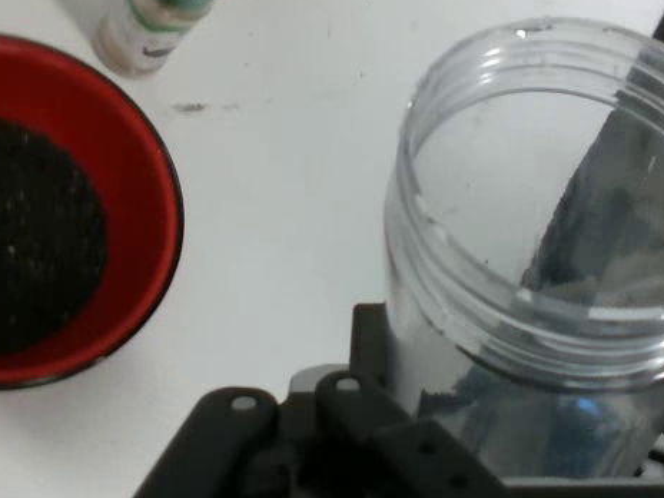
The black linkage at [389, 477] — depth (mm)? about 113 millimeters
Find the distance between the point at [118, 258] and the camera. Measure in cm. about 43 centimeters
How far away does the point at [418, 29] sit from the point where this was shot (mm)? about 593 millimeters
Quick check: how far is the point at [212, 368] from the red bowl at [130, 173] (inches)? about 5 inches
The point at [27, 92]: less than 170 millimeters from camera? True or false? false
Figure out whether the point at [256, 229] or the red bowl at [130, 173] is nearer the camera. the red bowl at [130, 173]
